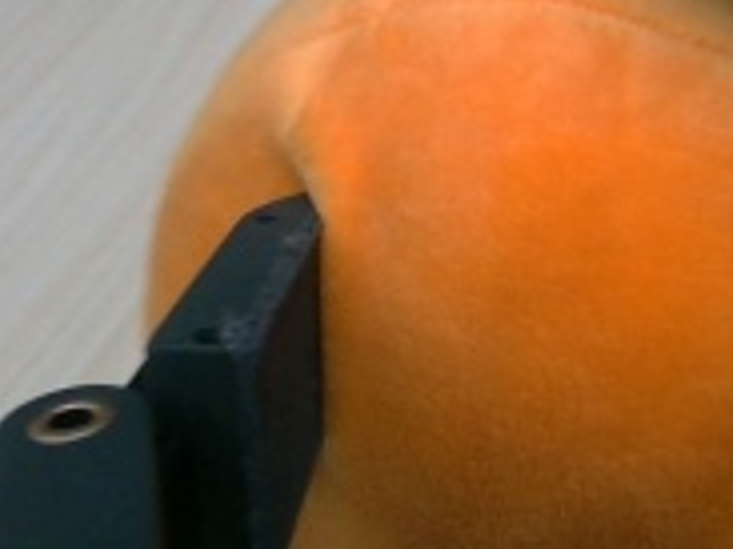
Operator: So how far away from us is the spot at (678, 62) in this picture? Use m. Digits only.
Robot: 0.082
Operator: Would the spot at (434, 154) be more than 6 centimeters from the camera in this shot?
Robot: Yes
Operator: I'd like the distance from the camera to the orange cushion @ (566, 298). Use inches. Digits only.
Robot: 3.1
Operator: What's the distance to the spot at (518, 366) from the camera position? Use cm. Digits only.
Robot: 8.1
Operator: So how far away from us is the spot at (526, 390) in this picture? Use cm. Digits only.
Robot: 8.1
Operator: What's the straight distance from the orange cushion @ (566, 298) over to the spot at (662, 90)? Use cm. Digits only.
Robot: 2.3
